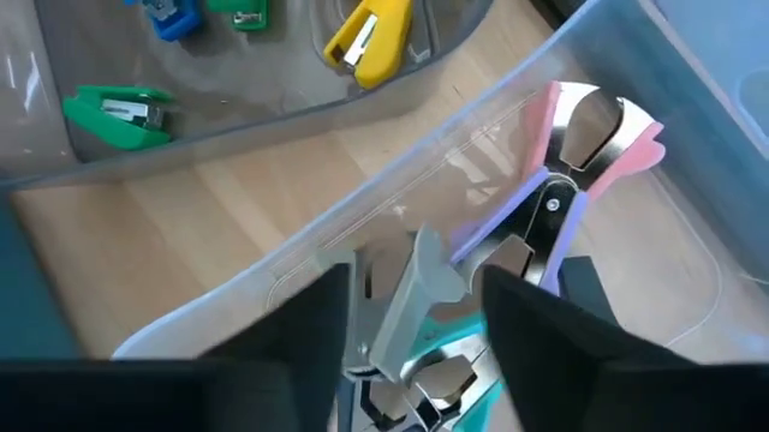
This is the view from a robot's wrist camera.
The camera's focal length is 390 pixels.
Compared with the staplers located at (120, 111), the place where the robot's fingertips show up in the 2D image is lower.
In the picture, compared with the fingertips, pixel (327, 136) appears higher.
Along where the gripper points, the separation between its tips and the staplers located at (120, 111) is 2.8 inches.
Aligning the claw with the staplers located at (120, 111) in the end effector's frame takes 4.8 inches to the left and 1.6 inches up.
